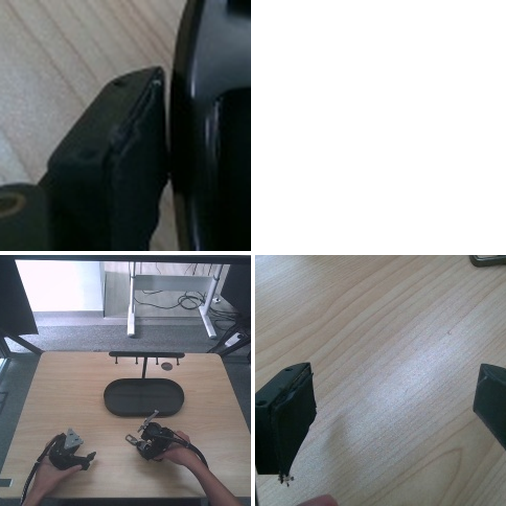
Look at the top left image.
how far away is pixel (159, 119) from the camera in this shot 8.6 cm.
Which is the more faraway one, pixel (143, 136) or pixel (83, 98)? Pixel (83, 98).
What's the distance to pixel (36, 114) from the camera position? 12.3 cm.
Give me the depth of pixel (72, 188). 7.0 cm.
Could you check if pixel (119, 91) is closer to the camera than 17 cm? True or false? True.
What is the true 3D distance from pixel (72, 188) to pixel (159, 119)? 2.2 cm.
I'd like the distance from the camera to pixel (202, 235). 8.5 cm.
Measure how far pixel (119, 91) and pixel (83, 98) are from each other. 3.5 cm.
